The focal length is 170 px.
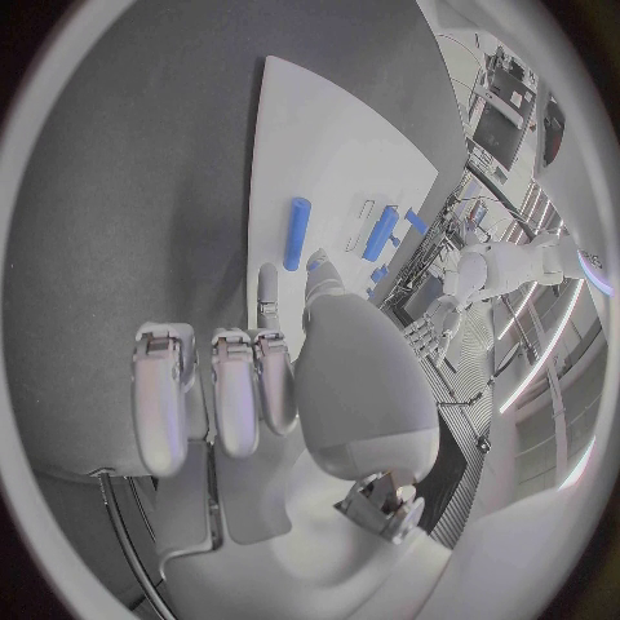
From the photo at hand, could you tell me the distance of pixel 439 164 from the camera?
24.8cm

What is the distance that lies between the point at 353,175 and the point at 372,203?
0.058 metres

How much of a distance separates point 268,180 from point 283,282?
8.9cm

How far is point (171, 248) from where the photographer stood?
85mm

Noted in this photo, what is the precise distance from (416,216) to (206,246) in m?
0.310

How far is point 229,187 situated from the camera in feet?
0.290

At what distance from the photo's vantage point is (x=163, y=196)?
0.215 ft

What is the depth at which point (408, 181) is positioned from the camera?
202 mm

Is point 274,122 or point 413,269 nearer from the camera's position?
point 274,122

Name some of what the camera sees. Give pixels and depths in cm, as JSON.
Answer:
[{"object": "peg", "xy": [299, 233], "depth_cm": 12.4}]

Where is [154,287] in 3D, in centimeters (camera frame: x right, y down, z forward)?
(-9.9, -1.2, 9.0)

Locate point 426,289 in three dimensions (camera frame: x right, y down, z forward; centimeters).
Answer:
(80.9, -10.6, 97.6)

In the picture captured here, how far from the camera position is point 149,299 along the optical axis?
0.298ft

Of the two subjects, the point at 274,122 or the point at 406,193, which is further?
the point at 406,193

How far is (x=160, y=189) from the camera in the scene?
62 mm

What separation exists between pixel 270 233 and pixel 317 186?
4.7 cm

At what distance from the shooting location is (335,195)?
14.0cm

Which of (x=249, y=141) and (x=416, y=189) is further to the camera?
(x=416, y=189)
